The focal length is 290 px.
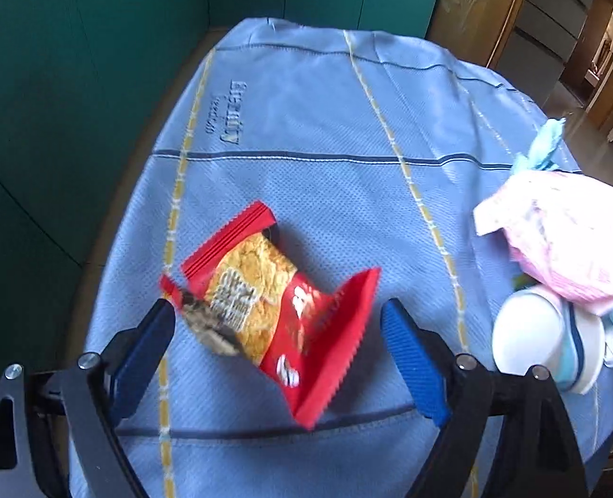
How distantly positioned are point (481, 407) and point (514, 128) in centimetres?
36.2

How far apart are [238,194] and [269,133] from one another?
60 mm

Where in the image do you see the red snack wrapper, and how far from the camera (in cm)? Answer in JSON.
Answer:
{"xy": [269, 313], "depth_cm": 11.6}

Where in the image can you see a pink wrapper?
(569,232)

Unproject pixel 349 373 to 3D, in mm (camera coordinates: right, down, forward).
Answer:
(21, 59, 130)

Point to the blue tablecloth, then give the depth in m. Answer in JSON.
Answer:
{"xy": [312, 118], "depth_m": 0.213}

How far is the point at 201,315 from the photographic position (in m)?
0.119

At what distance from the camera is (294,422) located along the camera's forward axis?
116 millimetres

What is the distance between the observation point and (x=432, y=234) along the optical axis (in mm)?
173

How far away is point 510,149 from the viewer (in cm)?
24.8

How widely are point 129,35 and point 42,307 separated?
731 millimetres

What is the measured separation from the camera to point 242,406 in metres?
0.116

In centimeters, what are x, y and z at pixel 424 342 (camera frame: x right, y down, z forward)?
(3.9, 3.1, 8.8)

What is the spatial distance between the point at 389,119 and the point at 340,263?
149mm

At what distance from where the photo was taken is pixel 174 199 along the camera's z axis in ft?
0.512

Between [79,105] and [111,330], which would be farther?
[79,105]

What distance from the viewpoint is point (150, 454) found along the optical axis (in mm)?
95

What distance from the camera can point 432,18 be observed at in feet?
3.859

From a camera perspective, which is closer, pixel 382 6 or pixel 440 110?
pixel 440 110

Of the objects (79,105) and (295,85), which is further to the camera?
(79,105)
